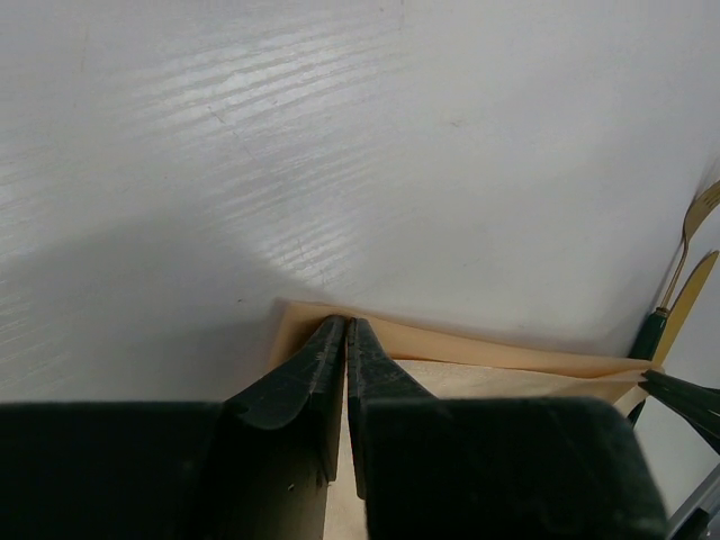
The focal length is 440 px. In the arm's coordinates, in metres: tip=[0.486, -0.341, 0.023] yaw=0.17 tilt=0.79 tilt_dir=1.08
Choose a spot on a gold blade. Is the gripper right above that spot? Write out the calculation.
Gold blade: pixel (689, 295)
Spot straight below the gripper: (339, 320)
Gap right in the image ~ 0.271 m
Gap up in the image ~ -0.040 m, ignoring height (the point only appears above the landing spot because of the viewpoint)
Image right, in the arm's axes = (cos(yaw), sin(yaw)) = (cos(0.17), sin(0.17)) = (0.986, 0.169)
Image up, in the arm's axes = (-sin(yaw), cos(yaw)) = (-0.169, 0.986)
Move = gap right * image right + gap up * image up = 0.271 * (0.986, 0.169) + (-0.040) * (-0.169, 0.986) = (0.274, 0.006) m
Target = tip + move = (0.486, -0.341) + (0.274, 0.006) = (0.760, -0.335) m
Length of the move = sqrt(0.274**2 + 0.006**2) = 0.274 m
Lined up (within 0.02 m)? 0.274 >= 0.02, so no
